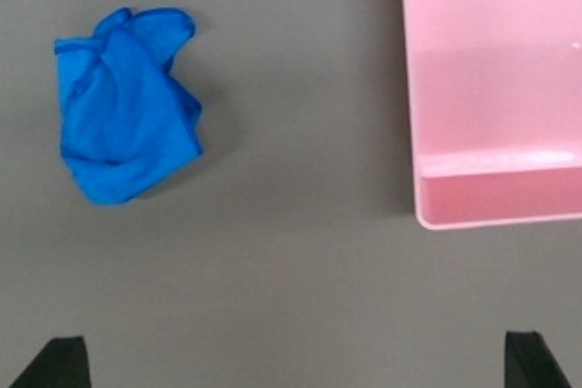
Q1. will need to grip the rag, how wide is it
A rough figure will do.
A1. About 116 millimeters, judging by the image.

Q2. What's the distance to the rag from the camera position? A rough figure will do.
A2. About 600 millimeters.

